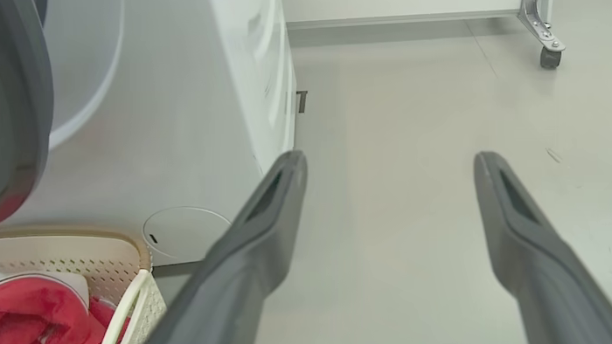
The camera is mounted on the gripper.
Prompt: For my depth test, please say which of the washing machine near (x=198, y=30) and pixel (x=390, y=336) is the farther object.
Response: Pixel (x=390, y=336)

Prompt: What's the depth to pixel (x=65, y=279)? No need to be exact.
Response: Approx. 52 centimeters

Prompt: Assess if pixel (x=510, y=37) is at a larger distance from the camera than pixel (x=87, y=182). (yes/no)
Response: Yes

